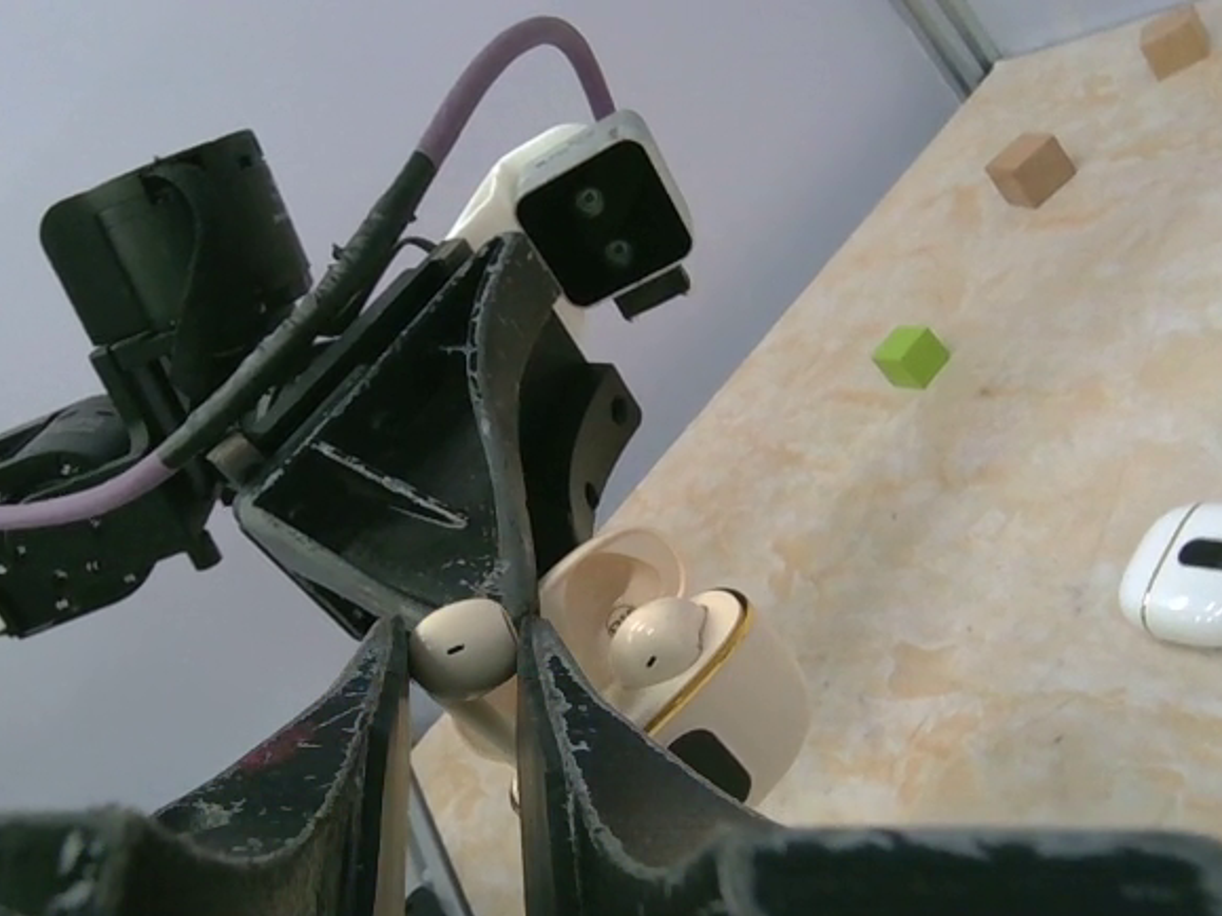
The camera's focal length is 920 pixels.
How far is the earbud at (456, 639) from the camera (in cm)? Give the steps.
Physical size ≈ 1.5 cm
Edges: (441, 608), (483, 693)
Apparent size = √((483 − 441)² + (693 − 608)²) = 95 px
Distance = focal length × physical size / apparent size = 920 × 1.5 / 95 = 14.5 cm
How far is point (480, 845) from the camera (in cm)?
54.8
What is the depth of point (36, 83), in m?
0.575
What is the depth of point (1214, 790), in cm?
27.9
